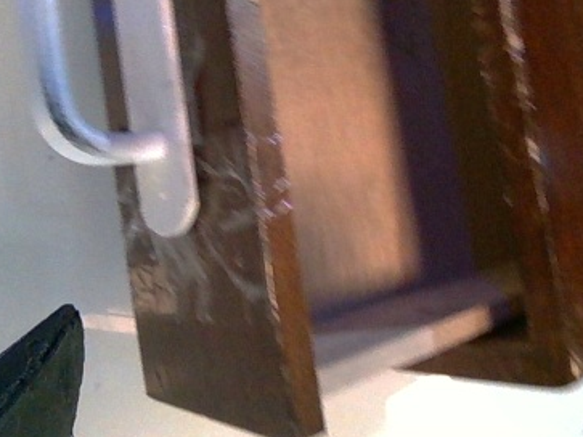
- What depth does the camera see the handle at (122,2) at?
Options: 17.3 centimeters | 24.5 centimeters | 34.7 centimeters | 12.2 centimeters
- 17.3 centimeters
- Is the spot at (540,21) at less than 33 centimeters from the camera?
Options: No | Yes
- Yes
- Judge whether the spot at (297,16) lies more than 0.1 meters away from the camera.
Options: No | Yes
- Yes
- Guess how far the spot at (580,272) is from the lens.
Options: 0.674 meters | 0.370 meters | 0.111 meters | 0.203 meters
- 0.203 meters
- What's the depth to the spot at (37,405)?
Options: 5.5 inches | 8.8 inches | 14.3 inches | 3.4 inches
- 3.4 inches
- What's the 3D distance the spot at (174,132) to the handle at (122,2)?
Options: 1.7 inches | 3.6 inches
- 1.7 inches
